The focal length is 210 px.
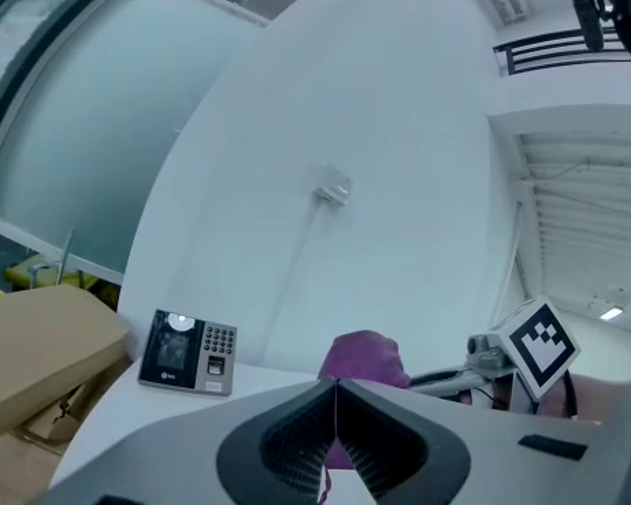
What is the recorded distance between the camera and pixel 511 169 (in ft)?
4.431

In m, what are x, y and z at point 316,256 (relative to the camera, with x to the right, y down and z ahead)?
(0.003, 0.011, 0.562)

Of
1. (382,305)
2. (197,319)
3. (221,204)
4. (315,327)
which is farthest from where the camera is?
(382,305)

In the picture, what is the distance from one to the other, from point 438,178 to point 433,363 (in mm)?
984

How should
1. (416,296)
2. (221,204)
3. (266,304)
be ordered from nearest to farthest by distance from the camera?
1. (221,204)
2. (266,304)
3. (416,296)

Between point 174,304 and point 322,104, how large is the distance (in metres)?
0.624

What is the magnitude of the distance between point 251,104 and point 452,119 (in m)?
0.958

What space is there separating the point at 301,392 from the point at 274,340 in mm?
476

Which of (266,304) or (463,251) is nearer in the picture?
(266,304)

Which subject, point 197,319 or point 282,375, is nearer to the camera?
point 197,319

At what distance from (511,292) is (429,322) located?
2960 mm

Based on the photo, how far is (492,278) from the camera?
1.350 meters

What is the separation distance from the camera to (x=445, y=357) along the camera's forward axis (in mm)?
1041

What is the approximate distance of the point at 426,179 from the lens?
753mm

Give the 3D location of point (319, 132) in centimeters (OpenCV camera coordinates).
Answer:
(0.7, -32.7, 53.3)

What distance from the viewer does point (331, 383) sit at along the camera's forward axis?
9.0 cm

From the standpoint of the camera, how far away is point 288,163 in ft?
1.653

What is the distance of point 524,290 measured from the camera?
10.548ft

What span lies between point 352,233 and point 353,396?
55.2cm

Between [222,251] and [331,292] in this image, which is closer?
[222,251]

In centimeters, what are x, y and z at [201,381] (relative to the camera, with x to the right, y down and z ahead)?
(-19.7, 20.9, 28.5)

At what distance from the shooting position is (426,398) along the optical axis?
6.9 centimetres

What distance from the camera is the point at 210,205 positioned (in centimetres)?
42.8
